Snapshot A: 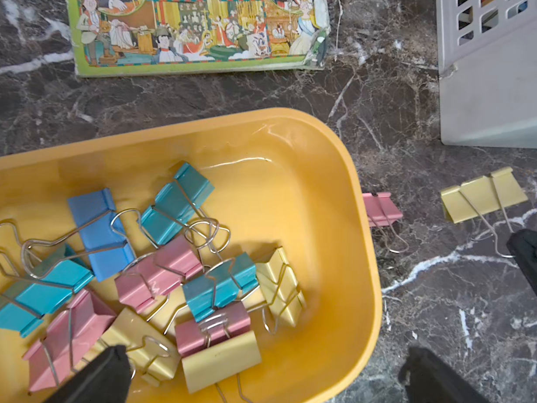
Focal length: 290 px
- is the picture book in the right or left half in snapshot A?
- Left.
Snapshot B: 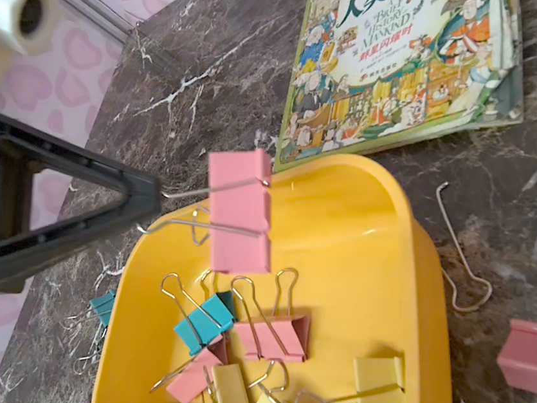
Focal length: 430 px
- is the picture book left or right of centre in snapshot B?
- Right.
